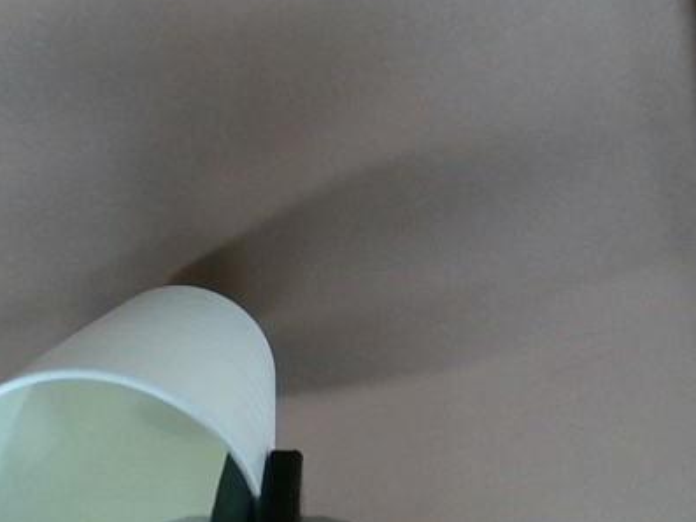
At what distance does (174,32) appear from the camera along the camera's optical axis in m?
0.188

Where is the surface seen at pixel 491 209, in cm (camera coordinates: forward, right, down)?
(21.2, 4.4, -1.6)

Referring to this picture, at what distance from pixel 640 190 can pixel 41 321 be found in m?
0.197

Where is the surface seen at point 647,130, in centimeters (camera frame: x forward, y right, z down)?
(20.3, 8.8, -3.9)

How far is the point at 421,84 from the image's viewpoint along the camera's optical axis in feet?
0.644

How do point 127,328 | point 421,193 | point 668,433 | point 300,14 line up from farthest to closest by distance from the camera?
1. point 668,433
2. point 421,193
3. point 300,14
4. point 127,328

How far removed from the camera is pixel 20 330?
224 millimetres

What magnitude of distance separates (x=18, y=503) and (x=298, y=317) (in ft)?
0.323

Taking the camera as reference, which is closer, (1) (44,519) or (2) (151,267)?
(1) (44,519)

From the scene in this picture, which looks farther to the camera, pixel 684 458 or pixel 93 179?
pixel 684 458

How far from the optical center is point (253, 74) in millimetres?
193

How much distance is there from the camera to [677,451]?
250mm

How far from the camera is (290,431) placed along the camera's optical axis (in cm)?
24.3

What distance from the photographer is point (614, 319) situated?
0.228m

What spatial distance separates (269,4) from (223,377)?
0.337 ft

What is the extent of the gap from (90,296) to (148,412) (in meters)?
0.043

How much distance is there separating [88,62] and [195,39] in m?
0.032

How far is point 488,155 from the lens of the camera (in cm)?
20.5

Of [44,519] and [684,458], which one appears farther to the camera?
[684,458]

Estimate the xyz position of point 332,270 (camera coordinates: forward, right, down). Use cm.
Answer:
(21.9, -0.5, 0.3)

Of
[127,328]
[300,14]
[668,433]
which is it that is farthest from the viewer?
[668,433]

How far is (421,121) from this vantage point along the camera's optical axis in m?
0.200

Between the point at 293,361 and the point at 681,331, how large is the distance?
12.9 centimetres
